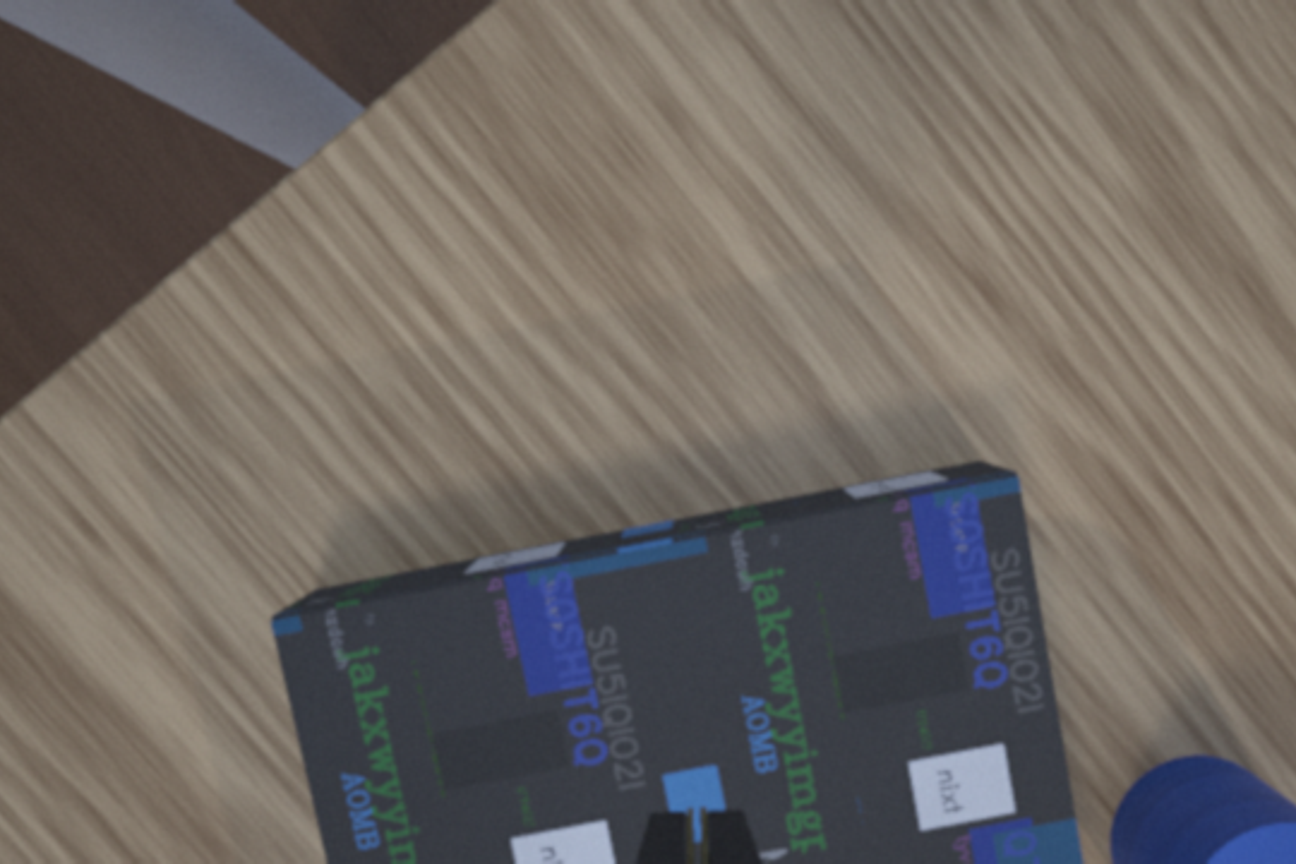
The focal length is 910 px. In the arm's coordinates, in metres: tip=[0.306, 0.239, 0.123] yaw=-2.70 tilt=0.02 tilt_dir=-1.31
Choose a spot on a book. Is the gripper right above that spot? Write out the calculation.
Book: at (699, 690)
Where the gripper would land: (690, 650)
Error right in the picture ~ 0.002 m
Error up in the picture ~ -0.011 m
Picture right, in the arm's axes = (cos(yaw), sin(yaw)) = (cos(-2.70), sin(-2.70)) = (-0.904, -0.427)
Picture up, in the arm's axes = (-sin(yaw), cos(yaw)) = (0.427, -0.904)
Move = error right * picture right + error up * picture up = 0.002 * (-0.904, -0.427) + (-0.011) * (0.427, -0.904) = (-0.007, 0.009) m
Target = tip + move = (0.306, 0.239) + (-0.007, 0.009) = (0.299, 0.248) m
Length of the move = sqrt((-0.007)**2 + 0.009**2) = 0.011 m
Lined up (within 0.02 m)? 0.011 < 0.02, so yes
